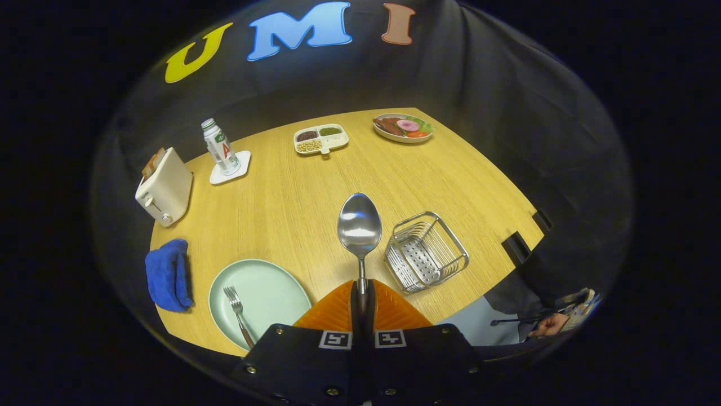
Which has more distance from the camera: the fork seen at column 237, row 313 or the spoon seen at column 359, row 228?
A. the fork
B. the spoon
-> A
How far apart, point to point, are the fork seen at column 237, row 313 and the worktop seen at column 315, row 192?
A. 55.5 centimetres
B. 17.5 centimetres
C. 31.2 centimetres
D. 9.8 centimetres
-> C
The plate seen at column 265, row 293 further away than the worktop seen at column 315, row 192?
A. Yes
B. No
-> B
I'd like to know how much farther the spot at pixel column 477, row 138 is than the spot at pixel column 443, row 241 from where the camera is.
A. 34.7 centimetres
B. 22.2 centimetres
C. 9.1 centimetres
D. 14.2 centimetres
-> A
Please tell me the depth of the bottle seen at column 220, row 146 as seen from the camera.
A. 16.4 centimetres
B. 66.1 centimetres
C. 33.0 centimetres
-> C
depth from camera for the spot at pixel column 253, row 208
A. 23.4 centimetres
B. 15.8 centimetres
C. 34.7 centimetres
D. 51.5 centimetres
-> C
